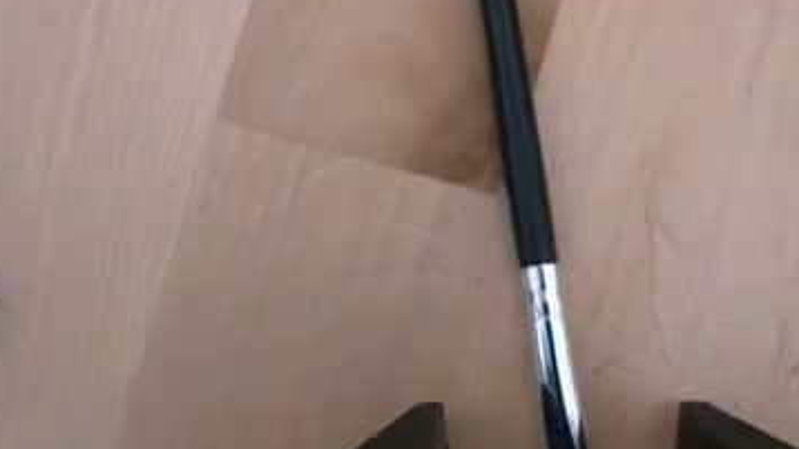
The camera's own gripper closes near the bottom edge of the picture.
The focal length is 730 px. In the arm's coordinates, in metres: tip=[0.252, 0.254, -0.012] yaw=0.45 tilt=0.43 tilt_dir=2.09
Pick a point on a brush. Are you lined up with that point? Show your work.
Brush: at (527, 237)
Spot straight below the gripper: (559, 432)
Gap right in the image ~ -0.004 m
Gap up in the image ~ 0.028 m
Image right, in the arm's axes = (cos(yaw), sin(yaw)) = (cos(0.45), sin(0.45)) = (0.900, 0.435)
Image up, in the arm's axes = (-sin(yaw), cos(yaw)) = (-0.435, 0.900)
Move = gap right * image right + gap up * image up = -0.004 * (0.900, 0.435) + 0.028 * (-0.435, 0.900) = (-0.016, 0.023) m
Target = tip + move = (0.252, 0.254) + (-0.016, 0.023) = (0.236, 0.277) m
Length of the move = sqrt((-0.016)**2 + 0.023**2) = 0.028 m
Lined up (within 0.02 m)? 0.028 >= 0.02, so no
